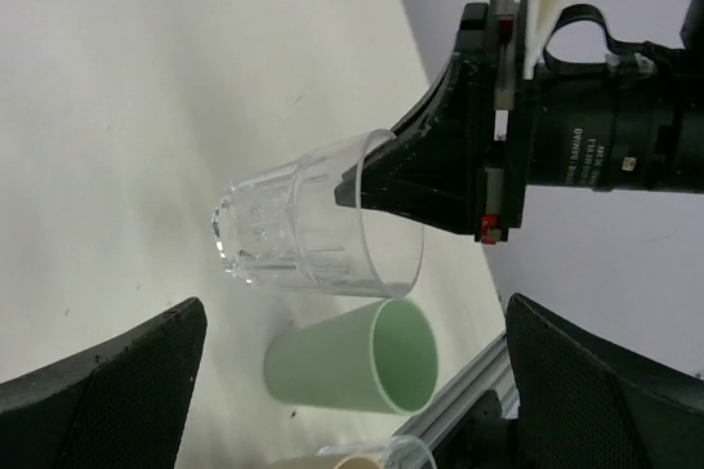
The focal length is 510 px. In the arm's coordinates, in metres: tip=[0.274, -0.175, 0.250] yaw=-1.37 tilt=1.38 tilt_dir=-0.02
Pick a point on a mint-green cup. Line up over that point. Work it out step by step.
Mint-green cup: pixel (368, 360)
Where the gripper would land: (47, 383)
Error right in the image ≈ 0.154 m
Error up in the image ≈ 0.019 m
Image right, in the arm's axes = (cos(yaw), sin(yaw)) = (cos(-1.37), sin(-1.37)) = (0.199, -0.980)
Image up, in the arm's axes = (-sin(yaw), cos(yaw)) = (0.980, 0.199)
Move = error right × image right + error up × image up = 0.154 × (0.199, -0.980) + 0.019 × (0.980, 0.199) = (0.049, -0.147) m
Target = tip + move = (0.274, -0.175) + (0.049, -0.147) = (0.323, -0.322) m
Length of the move = √(0.049² + (-0.147)²) = 0.155 m
Lined up to begin with (within 0.02 m)? 0.155 ≥ 0.02, so no
